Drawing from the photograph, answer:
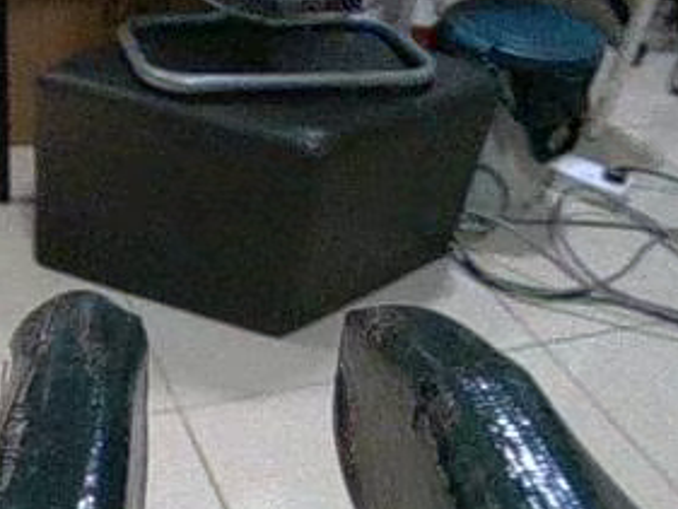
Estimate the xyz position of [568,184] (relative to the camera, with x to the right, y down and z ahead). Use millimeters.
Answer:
(357, -112, 1663)

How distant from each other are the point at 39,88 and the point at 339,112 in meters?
0.363

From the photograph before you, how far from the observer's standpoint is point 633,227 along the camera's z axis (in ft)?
5.338

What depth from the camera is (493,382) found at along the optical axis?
0.078 m

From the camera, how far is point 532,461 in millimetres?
69

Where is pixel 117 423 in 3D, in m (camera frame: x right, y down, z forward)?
(-0.017, 0.013, 0.072)

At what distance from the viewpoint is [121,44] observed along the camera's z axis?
1.191 m

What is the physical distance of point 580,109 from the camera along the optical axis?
1.528 meters

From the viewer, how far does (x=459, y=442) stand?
71 millimetres

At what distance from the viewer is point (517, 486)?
6.7 cm

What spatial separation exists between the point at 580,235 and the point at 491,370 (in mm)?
1542

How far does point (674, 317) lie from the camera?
4.768ft

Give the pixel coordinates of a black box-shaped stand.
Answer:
(240,186)
